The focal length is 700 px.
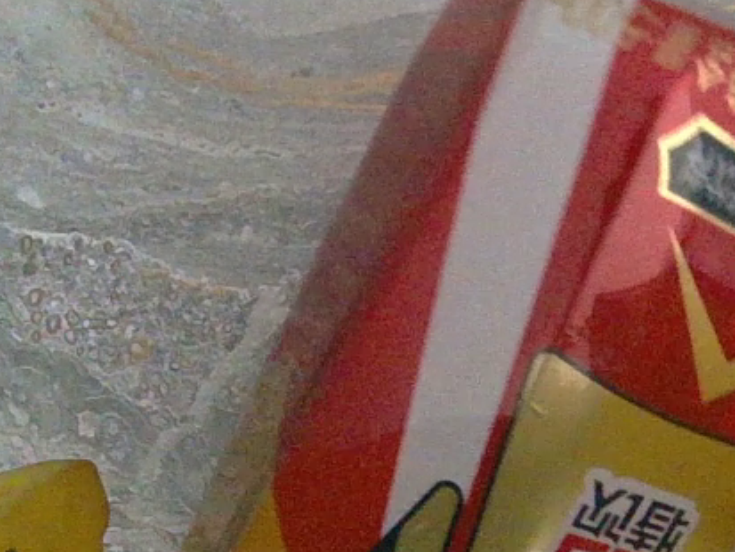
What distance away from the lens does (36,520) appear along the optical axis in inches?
3.34

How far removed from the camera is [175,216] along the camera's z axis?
0.156m

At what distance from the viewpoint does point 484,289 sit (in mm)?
72

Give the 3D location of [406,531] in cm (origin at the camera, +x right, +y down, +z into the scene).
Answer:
(0.4, 2.7, 7.6)

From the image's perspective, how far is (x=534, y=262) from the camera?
0.228 ft

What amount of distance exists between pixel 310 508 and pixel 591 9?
0.062 metres

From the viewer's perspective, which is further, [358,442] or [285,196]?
[285,196]

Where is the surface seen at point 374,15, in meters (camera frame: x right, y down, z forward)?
(0.002, -0.055, 0.144)

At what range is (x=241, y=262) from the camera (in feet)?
0.504

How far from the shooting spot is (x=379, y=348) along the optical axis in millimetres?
78

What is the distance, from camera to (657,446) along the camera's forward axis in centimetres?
7.1

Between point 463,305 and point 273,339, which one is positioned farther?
point 273,339

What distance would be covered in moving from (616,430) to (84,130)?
0.441 feet

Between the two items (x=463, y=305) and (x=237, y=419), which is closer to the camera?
(x=463, y=305)

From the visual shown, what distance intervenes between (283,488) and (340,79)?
0.091m

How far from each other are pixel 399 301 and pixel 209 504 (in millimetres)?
101

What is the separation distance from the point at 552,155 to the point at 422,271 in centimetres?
1.8

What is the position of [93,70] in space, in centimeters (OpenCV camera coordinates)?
(-6.1, -4.6, 15.8)

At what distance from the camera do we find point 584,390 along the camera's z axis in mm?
69

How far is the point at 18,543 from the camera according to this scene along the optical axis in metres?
0.082
